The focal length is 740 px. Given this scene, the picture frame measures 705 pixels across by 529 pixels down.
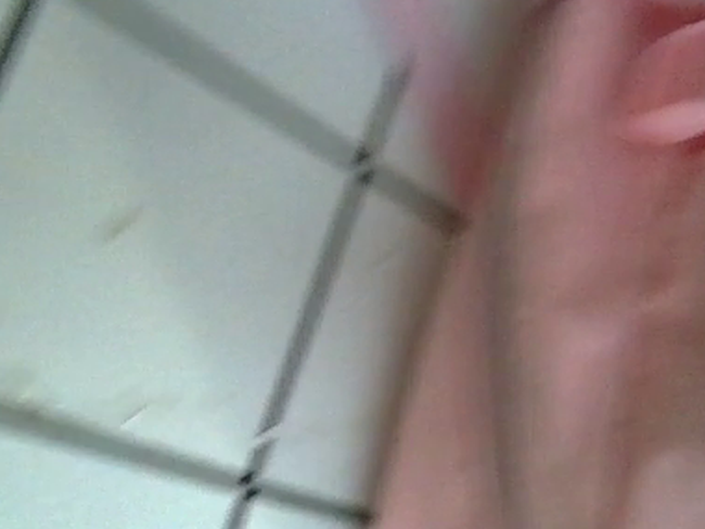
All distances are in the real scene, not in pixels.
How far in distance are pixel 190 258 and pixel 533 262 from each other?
9.5 centimetres

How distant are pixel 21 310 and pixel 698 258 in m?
0.175

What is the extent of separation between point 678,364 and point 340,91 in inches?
4.83

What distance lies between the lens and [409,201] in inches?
9.39

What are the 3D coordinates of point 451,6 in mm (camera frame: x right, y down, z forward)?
(32, -84, 249)

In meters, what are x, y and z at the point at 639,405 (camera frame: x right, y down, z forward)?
(0.078, 0.038, 0.198)

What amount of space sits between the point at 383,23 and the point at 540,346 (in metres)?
0.109

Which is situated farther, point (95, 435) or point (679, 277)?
point (679, 277)

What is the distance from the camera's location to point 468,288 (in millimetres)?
226

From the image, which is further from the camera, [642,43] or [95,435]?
[642,43]

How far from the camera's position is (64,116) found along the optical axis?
0.176 meters

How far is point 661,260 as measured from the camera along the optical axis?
0.674ft

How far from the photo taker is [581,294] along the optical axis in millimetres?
204

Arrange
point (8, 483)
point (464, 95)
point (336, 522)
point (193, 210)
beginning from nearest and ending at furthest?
point (8, 483) < point (193, 210) < point (336, 522) < point (464, 95)

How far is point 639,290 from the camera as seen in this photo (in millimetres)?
205

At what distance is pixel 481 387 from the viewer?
0.711ft

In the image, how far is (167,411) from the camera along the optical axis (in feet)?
0.624

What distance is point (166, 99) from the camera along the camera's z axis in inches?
7.52

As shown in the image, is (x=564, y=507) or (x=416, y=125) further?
(x=416, y=125)

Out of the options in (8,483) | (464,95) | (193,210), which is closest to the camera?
(8,483)

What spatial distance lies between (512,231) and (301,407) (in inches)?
3.15

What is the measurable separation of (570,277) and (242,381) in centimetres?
9.6

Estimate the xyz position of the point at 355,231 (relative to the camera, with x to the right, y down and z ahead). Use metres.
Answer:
(0.001, -0.010, 0.226)
